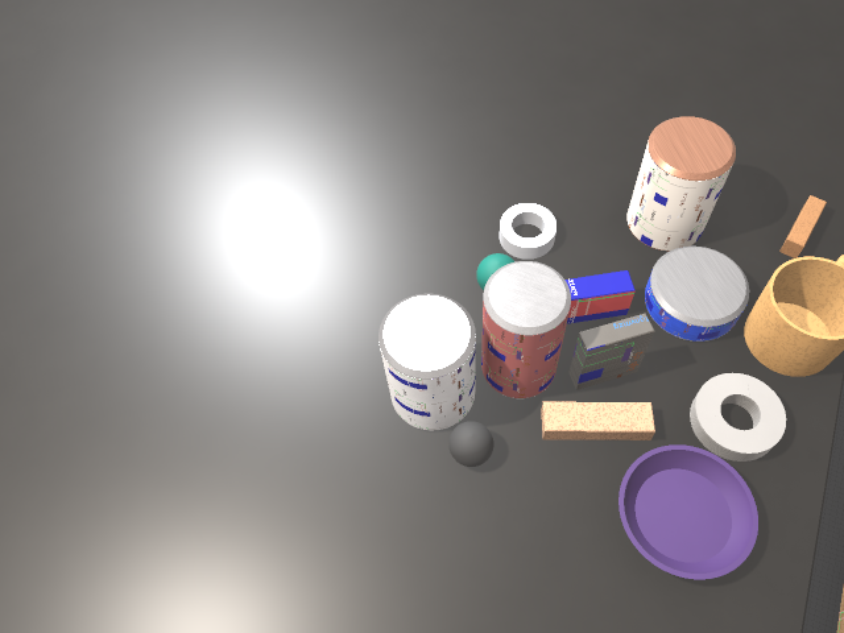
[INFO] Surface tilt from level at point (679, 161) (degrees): 1
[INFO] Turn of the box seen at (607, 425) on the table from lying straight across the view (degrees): 2
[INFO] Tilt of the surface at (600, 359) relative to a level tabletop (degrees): 90
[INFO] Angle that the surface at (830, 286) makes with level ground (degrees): 89
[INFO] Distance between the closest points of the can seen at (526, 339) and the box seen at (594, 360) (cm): 1
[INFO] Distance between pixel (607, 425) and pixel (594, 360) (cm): 5
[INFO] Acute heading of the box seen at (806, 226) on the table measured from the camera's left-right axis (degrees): 56
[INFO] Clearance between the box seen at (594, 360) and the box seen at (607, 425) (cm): 2
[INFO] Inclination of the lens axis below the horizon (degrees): 59
